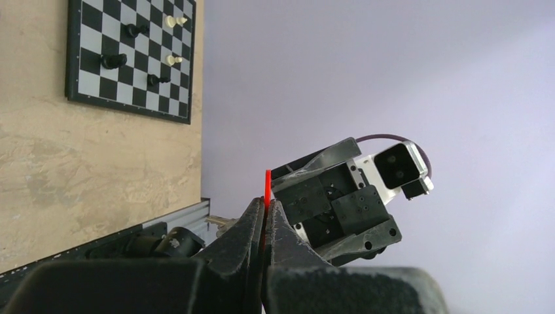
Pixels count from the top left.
please estimate depth for the point at (449,117)
a: 36.7 centimetres b: 68.7 centimetres
b
Estimate the real-world distance between the point at (50,116) and the point at (500,175).
a: 144.3 centimetres b: 91.1 centimetres
b
Can you tell how far the point at (50,116) is from the camera?
a: 108.0 centimetres b: 66.9 centimetres c: 41.5 centimetres
c
